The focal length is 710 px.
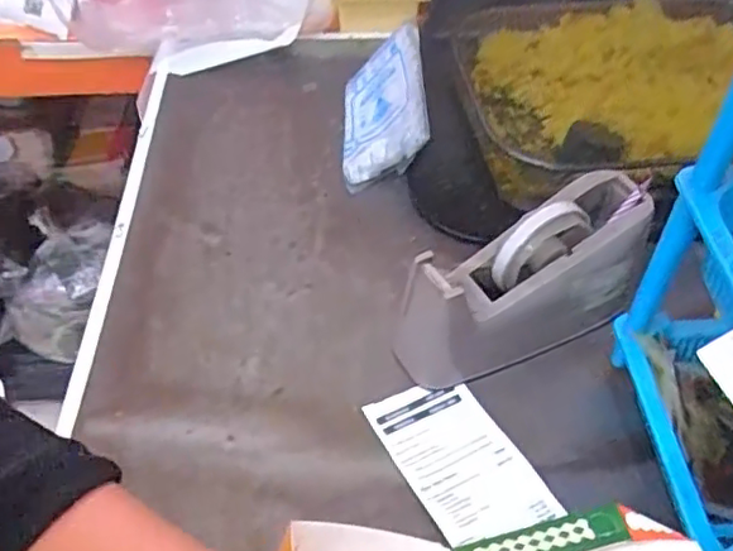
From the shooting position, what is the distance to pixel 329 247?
0.632 meters

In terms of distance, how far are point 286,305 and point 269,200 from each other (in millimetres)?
127

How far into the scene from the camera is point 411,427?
512 mm

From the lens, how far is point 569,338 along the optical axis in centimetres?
56.3

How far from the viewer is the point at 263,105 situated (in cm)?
77.5

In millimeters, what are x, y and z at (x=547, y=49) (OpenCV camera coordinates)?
(199, -247, 779)

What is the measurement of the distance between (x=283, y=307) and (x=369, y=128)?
232mm

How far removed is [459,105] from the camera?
2.568ft

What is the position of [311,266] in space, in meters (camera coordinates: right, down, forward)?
(-0.047, -0.008, 0.614)

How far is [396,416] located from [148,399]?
18.4 centimetres

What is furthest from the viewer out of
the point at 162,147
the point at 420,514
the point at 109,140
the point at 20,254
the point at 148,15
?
the point at 109,140

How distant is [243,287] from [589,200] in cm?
29.0

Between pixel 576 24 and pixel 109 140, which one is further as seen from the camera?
pixel 109 140

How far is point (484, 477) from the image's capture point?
0.477 meters

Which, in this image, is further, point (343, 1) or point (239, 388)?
point (343, 1)

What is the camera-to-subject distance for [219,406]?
0.523 meters

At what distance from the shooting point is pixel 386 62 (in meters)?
0.747

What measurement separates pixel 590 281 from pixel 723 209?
123mm

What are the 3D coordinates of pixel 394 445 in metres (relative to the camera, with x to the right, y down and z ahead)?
(0.020, 0.120, 0.504)

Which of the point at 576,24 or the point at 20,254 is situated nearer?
the point at 576,24

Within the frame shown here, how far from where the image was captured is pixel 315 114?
2.534ft

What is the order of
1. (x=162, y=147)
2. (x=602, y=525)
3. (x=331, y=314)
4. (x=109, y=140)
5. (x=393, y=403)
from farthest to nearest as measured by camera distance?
(x=109, y=140) > (x=162, y=147) > (x=331, y=314) > (x=393, y=403) > (x=602, y=525)

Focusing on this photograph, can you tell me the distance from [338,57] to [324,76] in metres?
0.033
